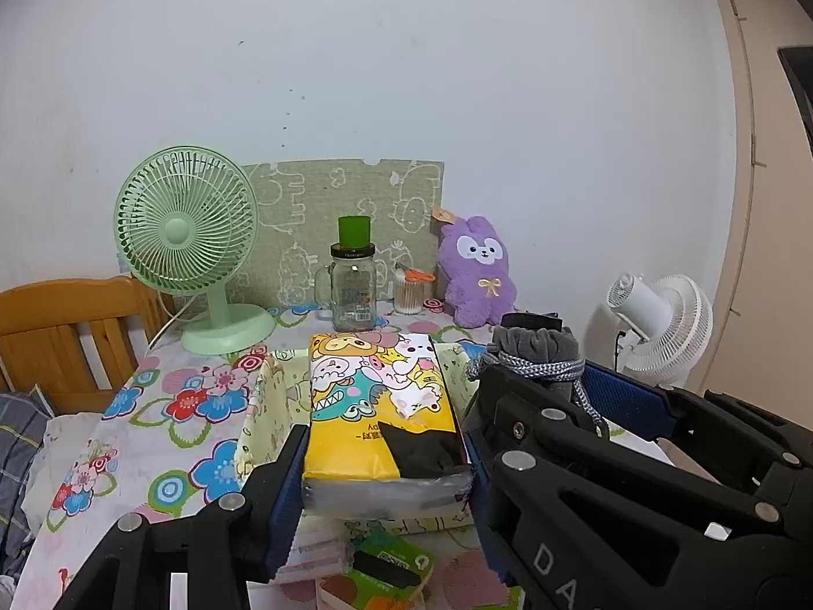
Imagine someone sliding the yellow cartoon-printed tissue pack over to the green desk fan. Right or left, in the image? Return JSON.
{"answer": "left"}
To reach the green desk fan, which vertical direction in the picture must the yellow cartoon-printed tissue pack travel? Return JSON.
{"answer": "up"}
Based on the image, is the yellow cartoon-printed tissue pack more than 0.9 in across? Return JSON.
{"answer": true}
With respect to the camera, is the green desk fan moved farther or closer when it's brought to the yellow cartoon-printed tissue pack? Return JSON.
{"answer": "closer"}
